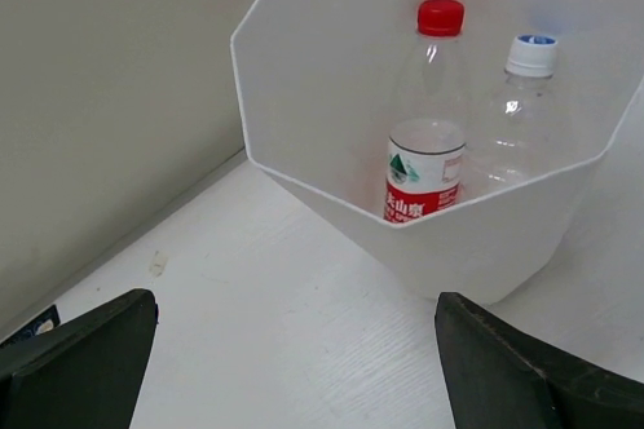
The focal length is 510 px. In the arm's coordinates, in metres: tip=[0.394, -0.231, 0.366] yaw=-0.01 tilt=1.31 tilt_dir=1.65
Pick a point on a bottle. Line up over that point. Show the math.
Bottle: pixel (428, 137)
Where the gripper would land: (428, 411)
Gap right in the picture ≈ 0.032 m
Gap up in the picture ≈ 0.191 m
Picture right, in the arm's axes = (cos(yaw), sin(yaw)) = (cos(-0.01), sin(-0.01)) = (1.000, -0.010)
Picture up, in the arm's axes = (-sin(yaw), cos(yaw)) = (0.010, 1.000)
Move = gap right * picture right + gap up * picture up = 0.032 * (1.000, -0.010) + 0.191 * (0.010, 1.000) = (0.034, 0.191) m
Goal = tip + move = (0.394, -0.231) + (0.034, 0.191) = (0.428, -0.040) m
Length of the move = sqrt(0.034^2 + 0.191^2) = 0.194 m
Already lined up (within 0.02 m)? 0.194 >= 0.02, so no
